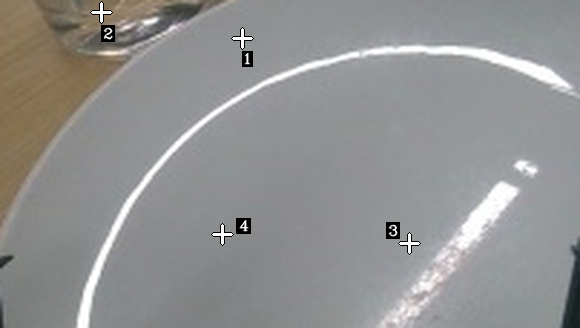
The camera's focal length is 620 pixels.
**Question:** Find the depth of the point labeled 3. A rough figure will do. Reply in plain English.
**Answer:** As far as I can tell, the point labeled 3 is 0.15 m from the camera.

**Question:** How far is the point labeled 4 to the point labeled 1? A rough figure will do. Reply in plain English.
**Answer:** The 3D distance between the point labeled 4 and the point labeled 1 comes to 0.06 m.

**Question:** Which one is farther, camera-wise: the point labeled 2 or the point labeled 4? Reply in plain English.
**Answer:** Checking the point labeled 2 against the point labeled 4, the farther from the camera turns out to be the point labeled 2.

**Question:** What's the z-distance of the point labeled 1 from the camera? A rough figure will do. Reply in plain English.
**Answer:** The distance between the lens and the point labeled 1 is 0.18 m.

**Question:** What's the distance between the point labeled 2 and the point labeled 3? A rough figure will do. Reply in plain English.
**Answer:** The real-world distance between the point labeled 2 and the point labeled 3 is approximately 0.12 m.

